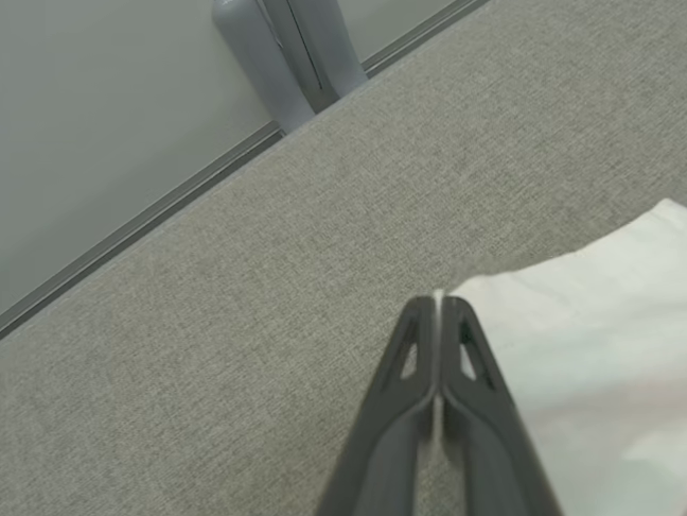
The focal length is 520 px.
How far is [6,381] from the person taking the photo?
22.0 cm

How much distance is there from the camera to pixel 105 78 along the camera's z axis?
0.461m

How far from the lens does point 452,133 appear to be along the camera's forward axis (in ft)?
0.723

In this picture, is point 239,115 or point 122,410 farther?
point 239,115

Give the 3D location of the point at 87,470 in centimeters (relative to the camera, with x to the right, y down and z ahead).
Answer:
(-9.1, 7.6, 19.3)

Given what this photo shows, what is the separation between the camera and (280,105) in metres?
0.558

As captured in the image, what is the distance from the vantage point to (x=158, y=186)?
57.5cm

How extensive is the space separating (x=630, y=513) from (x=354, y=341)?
0.338 feet

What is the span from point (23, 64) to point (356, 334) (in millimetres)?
374

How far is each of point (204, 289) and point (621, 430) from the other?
6.29 inches

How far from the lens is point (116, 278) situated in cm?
22.9

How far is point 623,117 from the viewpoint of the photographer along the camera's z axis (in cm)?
20.1

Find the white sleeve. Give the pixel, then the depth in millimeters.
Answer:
(649, 373), 142 millimeters

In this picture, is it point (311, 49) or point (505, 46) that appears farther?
point (311, 49)

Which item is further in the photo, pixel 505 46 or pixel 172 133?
pixel 172 133

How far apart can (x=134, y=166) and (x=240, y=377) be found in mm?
410

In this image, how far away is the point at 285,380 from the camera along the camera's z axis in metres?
0.188

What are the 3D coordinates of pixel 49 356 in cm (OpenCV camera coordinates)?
(-11.7, 4.0, 22.0)
